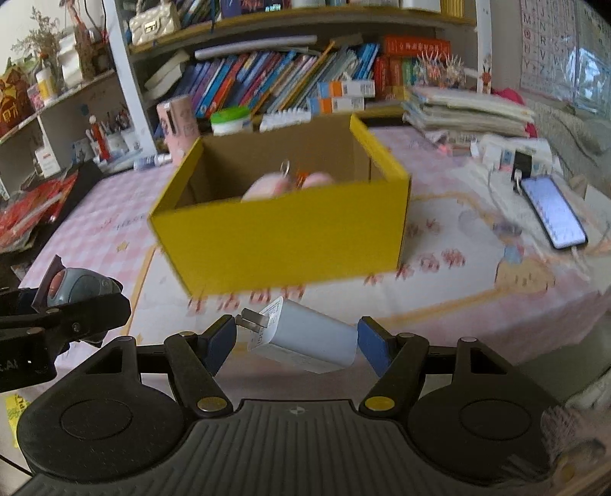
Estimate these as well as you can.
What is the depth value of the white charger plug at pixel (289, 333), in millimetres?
From the viewpoint of this photo, the white charger plug at pixel (289, 333) is 123 mm away.
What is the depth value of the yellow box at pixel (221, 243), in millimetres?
From the viewpoint of this photo, the yellow box at pixel (221, 243) is 262 mm away.
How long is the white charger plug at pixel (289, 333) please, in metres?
Measured along its longest side, the white charger plug at pixel (289, 333) is about 0.059 m.
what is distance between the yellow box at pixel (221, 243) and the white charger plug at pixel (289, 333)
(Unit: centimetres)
The straight-line distance between the yellow box at pixel (221, 243) and the white charger plug at pixel (289, 333) is 16.0 cm.
